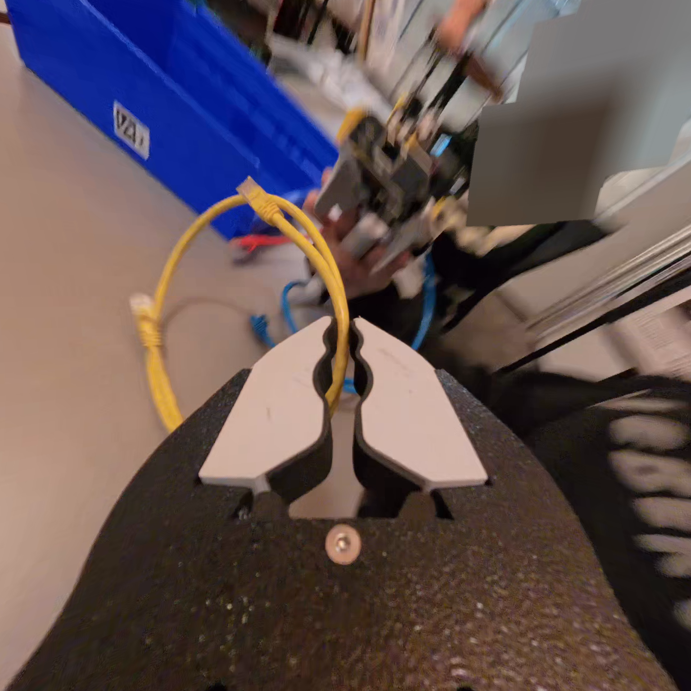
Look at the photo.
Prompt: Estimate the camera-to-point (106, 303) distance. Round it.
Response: 23 centimetres, roughly.

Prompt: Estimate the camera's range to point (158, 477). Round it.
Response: 6 centimetres from the camera.

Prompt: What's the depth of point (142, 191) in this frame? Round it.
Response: Its depth is about 30 centimetres.

